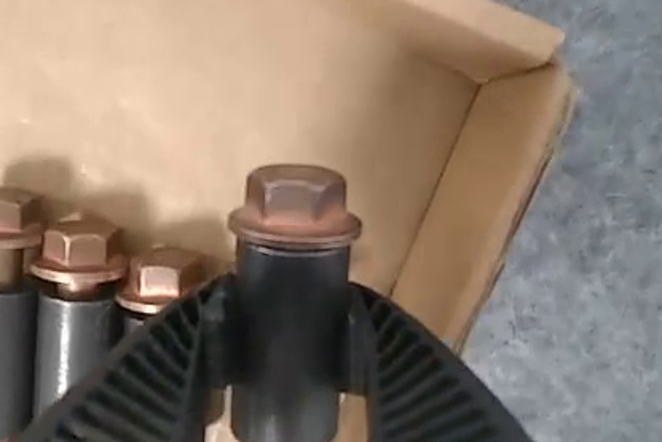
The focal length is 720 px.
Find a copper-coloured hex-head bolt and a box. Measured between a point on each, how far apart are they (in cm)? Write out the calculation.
Copper-coloured hex-head bolt: at (83, 257), depth: about 15.5 cm
Box: at (51, 13), depth: about 16.5 cm
Gap in the image plane: about 5.6 cm
Depth gap = 16.5 - 15.5 = 1.0 cm
Straight-line distance = sqrt(gap in the image plane^2 + depth gap^2) = sqrt(5.6^2 + 1.0^2) = 5.7 cm
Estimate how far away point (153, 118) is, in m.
0.167
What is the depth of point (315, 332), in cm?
11.8
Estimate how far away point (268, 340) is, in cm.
11.8
